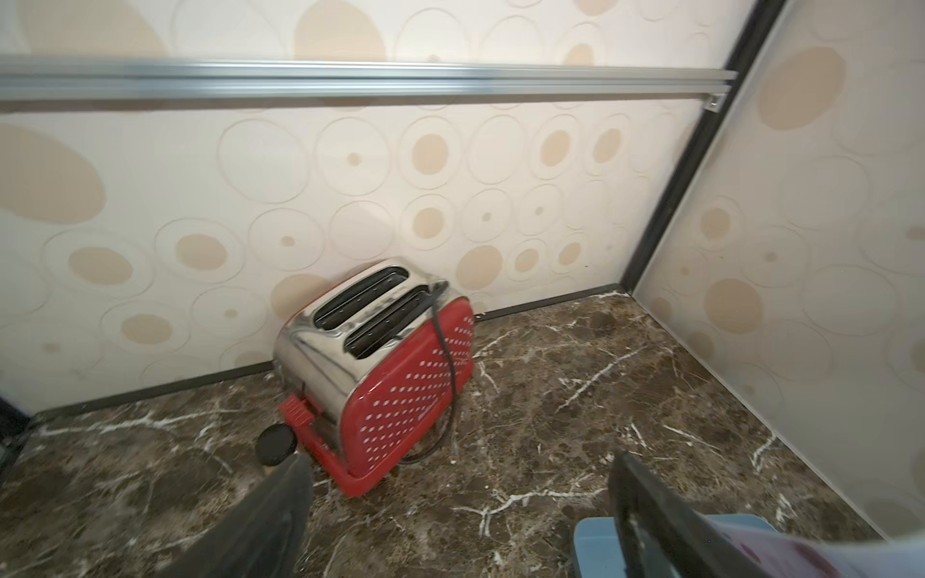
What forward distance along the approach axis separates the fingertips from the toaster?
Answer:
23.2 centimeters
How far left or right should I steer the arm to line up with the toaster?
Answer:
left by 11.0 centimeters
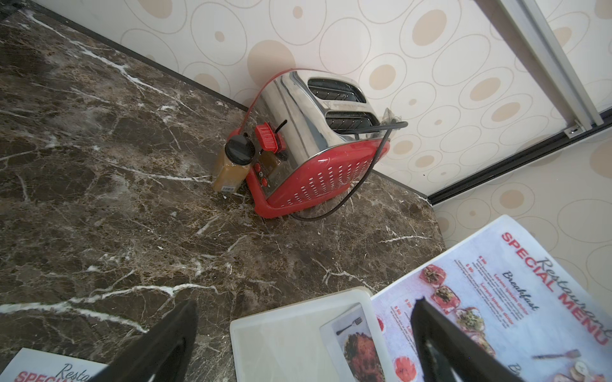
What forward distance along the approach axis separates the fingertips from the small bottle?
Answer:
23.6 centimeters
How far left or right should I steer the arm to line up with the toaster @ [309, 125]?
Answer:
right by 0.9 centimeters
